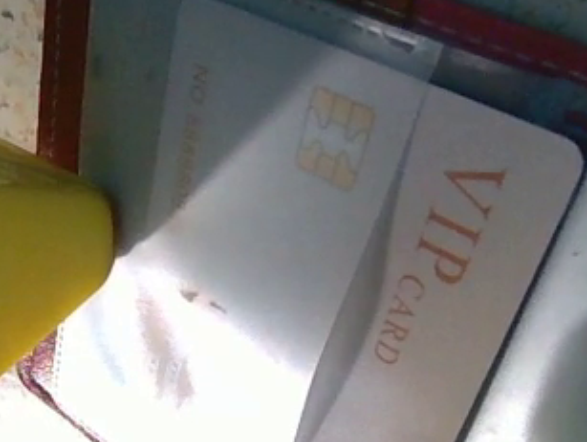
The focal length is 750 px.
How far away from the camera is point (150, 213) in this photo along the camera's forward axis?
115 millimetres

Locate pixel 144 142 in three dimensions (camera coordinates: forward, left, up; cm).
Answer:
(11.1, 2.2, 1.2)

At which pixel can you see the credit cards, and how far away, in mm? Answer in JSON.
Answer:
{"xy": [268, 242], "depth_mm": 104}

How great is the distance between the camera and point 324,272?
0.330 ft

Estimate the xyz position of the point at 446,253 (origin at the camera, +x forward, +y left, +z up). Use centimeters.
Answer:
(9.1, -1.8, -0.4)

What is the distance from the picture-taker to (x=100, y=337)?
5.25 inches

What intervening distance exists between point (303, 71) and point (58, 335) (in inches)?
3.10

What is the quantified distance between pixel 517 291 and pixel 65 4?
78mm

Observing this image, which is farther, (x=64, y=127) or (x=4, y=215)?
(x=64, y=127)

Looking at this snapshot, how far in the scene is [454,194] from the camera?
88 millimetres

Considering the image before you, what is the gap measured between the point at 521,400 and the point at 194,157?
0.05 metres

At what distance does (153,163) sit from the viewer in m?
0.11

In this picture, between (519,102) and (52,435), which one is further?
(52,435)

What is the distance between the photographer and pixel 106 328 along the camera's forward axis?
0.13m

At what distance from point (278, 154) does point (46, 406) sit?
103mm

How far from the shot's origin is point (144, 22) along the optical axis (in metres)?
0.10

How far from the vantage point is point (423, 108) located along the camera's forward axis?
0.09m

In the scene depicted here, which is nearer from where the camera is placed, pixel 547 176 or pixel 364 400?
pixel 547 176
